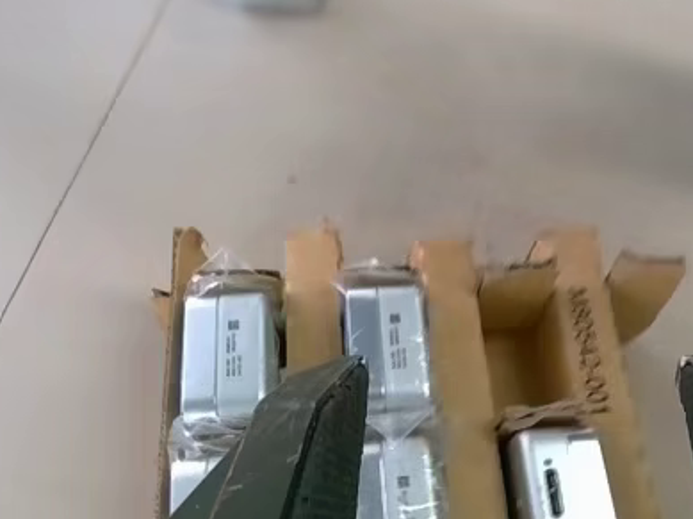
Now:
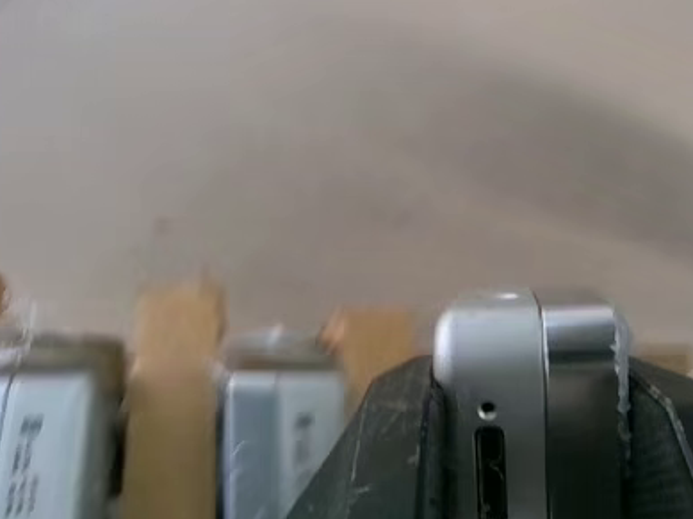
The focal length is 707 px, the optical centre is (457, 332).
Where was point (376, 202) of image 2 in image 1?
[450, 149]
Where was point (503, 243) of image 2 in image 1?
[551, 175]
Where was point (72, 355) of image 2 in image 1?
[251, 282]
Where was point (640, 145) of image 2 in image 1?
[678, 76]
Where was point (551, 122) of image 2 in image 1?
[598, 63]
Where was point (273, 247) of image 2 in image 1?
[373, 191]
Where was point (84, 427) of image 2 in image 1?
[263, 325]
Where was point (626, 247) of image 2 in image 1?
[657, 171]
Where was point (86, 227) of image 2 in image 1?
[242, 186]
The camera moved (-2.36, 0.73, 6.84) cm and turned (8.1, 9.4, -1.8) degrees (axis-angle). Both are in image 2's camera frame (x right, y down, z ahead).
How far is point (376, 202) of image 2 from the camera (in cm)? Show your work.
In image 1: (450, 149)
Lens distortion: small
Without the rotation = (450, 149) rotated by (-8.1, -9.4, 1.8) degrees = (338, 249)
Parallax in y = 249 − 202 = 47 px
Pixels from centre = 249 − 332 = -83 px
Depth = (focal length × move down − pixels from centre × move ahead) ÷ parallax = (707 × 0.73 − (-83) × 6.84) ÷ 47 = (516.11 − (-567.72)) ÷ 47 = 1083.83 ÷ 47 = 23.1 cm
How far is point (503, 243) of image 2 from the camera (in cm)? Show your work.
In image 1: (551, 175)
Lens distortion: small
Without the rotation = (551, 175) rotated by (-8.1, -9.4, 1.8) degrees = (437, 280)
Parallax in x = 437 − 503 = -66 px
Pixels from centre = 437 − 457 = -20 px
Depth = (focal length × move right − pixels from centre × move ahead) ÷ parallax = (707 × (-2.36) − (-20) × 6.84) ÷ (-66) = (-1668.52 − (-136.8)) ÷ (-66) = -1531.72 ÷ (-66) = 23.2 cm
